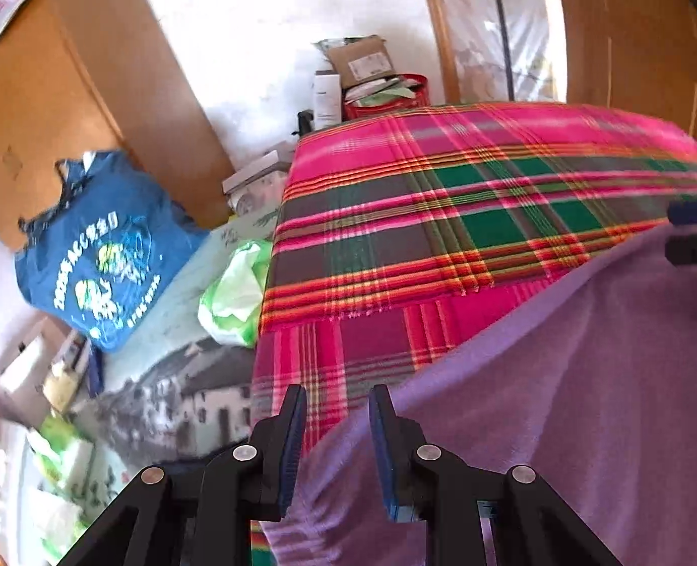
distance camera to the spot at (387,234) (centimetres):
21.2
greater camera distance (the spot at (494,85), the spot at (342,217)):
spot at (494,85)
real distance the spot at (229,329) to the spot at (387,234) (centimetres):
19.5
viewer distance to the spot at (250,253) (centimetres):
37.0
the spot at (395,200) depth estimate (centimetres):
23.6
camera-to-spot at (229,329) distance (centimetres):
30.5
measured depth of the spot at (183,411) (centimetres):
29.6
